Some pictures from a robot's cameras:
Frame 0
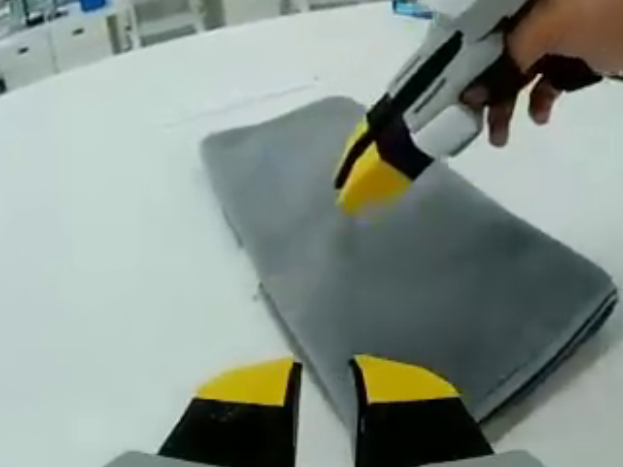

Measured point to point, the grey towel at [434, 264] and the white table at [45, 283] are 301 mm apart.
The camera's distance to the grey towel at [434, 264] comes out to 266 mm.
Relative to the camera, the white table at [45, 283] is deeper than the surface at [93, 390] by 75 mm.
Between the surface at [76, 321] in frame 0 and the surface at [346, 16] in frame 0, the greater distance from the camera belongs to the surface at [346, 16] in frame 0.
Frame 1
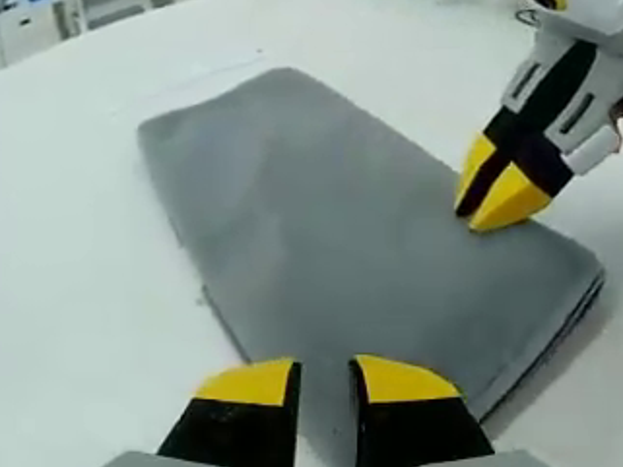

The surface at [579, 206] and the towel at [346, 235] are 174 mm apart.
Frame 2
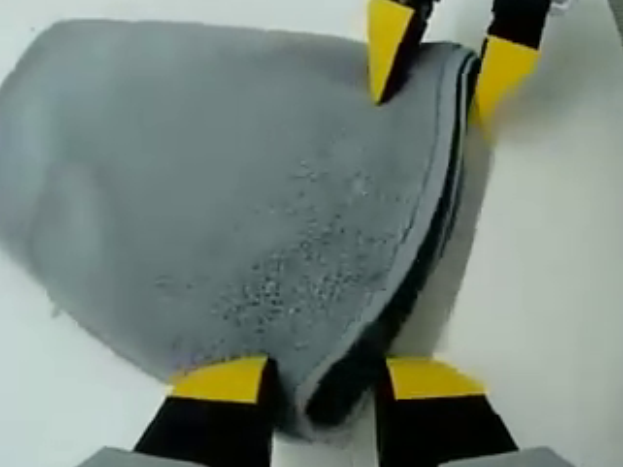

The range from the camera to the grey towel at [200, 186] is 170 mm.
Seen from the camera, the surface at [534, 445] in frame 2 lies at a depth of 102 mm.
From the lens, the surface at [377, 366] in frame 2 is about 123 mm away.
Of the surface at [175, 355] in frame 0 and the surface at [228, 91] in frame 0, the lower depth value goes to the surface at [175, 355] in frame 0.
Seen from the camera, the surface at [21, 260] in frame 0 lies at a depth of 311 mm.
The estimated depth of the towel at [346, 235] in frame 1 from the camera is 259 mm.
